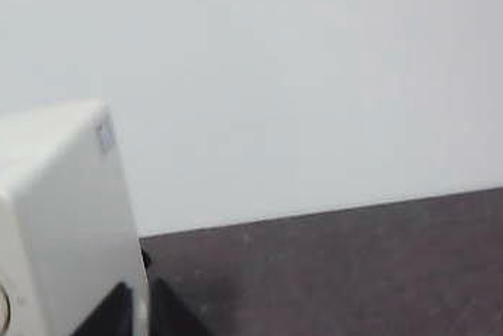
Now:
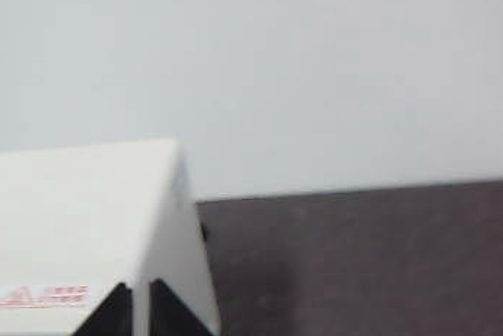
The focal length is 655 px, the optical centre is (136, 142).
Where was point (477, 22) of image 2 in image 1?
[397, 39]
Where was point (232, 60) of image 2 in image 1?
[170, 85]
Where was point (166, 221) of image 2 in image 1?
[86, 153]
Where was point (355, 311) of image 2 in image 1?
[298, 307]
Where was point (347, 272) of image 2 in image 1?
[291, 277]
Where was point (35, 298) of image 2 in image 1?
out of view
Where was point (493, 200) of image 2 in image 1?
[433, 213]
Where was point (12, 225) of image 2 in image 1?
out of view
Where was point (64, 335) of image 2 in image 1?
out of view
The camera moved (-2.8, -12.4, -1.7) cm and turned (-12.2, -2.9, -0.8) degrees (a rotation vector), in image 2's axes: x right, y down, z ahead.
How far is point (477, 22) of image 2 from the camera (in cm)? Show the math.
Match in image 1: (397, 39)
Lens distortion: small
With the camera's turn undone = (397, 39) rotated by (12.2, 2.9, 0.8) degrees = (456, -111)
Shift in y = -111 - 22 = -133 px
Pixels from centre = -111 - 142 = -253 px
Depth = (focal length * move down - pixels from centre * move ahead) / shift = (655 * (-12.4) - (-253) * (-1.7)) / (-133) = (-8122 - 430.1) / (-133) = -8552.1 / (-133) = 64.3 cm
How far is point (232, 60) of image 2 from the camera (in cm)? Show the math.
Match in image 1: (170, 85)
Lens distortion: small
With the camera's turn undone = (170, 85) rotated by (12.2, 2.9, 0.8) degrees = (207, -60)
Shift in y = -60 - 60 = -120 px
Pixels from centre = -60 - 142 = -202 px
Depth = (focal length * move down - pixels from centre * move ahead) / shift = (655 * (-12.4) - (-202) * (-1.7)) / (-120) = (-8122 - 343.4) / (-120) = -8465.4 / (-120) = 70.5 cm
